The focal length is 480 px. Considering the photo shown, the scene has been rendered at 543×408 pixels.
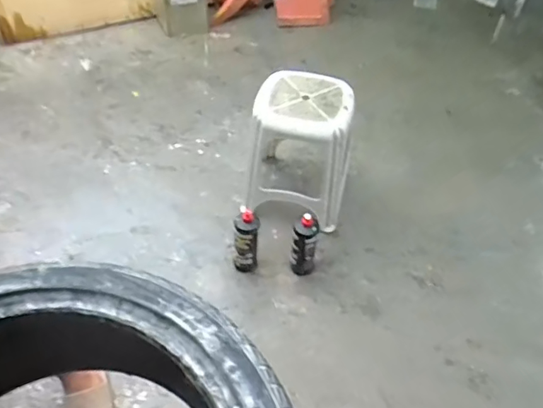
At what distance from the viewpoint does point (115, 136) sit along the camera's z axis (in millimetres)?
2178

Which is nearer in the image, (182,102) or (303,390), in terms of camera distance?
(303,390)

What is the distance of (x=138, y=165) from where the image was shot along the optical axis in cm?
205.7

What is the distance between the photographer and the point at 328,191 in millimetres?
1733

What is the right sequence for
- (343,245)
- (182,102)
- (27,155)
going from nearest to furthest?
1. (343,245)
2. (27,155)
3. (182,102)

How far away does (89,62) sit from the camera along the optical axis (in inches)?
98.77

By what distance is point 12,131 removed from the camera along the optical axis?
2.151m

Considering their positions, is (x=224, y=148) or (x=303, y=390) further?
(x=224, y=148)

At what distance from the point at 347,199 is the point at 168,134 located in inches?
35.36

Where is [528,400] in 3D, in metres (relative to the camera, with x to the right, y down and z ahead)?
(0.761, 0.583, 1.433)

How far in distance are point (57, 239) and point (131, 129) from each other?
2.133 feet

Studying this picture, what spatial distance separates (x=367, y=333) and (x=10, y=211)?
1418 mm

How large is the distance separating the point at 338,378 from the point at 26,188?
144.2 cm

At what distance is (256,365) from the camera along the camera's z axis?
61.1cm

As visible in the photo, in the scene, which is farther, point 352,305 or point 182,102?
point 182,102

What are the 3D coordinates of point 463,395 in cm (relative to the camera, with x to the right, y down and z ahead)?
(58.1, 57.6, 146.0)

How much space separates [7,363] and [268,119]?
1.019 meters

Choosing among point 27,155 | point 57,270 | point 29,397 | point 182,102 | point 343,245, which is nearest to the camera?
point 57,270

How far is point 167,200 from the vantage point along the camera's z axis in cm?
193.1

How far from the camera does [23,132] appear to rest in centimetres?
215.8

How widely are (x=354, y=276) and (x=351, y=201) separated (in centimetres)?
27.9

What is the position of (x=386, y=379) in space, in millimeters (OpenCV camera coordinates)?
(351, 532, 1469)

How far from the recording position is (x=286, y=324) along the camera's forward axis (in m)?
1.523
